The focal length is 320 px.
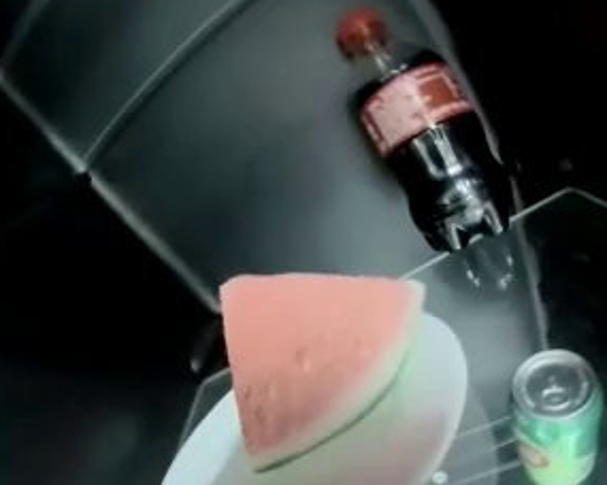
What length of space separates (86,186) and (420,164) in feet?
0.81

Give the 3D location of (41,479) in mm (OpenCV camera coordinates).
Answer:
(-131, 107, 99)

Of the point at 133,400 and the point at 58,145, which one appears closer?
the point at 133,400

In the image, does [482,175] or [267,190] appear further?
[267,190]

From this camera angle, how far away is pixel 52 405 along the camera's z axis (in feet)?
0.42

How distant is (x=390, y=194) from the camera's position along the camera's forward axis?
10.23 inches

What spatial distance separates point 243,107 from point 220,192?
0.07 meters

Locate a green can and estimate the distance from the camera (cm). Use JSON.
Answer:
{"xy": [556, 422], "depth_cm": 15.0}

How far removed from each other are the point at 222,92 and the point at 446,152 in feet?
0.52

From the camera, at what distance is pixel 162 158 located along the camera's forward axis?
251mm

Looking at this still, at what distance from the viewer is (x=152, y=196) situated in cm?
26.1

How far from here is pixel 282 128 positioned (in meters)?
0.24

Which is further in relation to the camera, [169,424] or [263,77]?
[263,77]

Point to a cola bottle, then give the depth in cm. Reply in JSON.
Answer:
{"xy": [427, 128], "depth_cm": 17.6}

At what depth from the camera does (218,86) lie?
234 mm

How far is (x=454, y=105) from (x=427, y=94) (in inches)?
0.65

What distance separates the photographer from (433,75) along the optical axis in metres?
0.17

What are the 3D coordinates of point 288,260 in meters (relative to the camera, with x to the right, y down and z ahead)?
(-0.013, 0.015, 0.280)

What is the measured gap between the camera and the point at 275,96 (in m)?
0.24
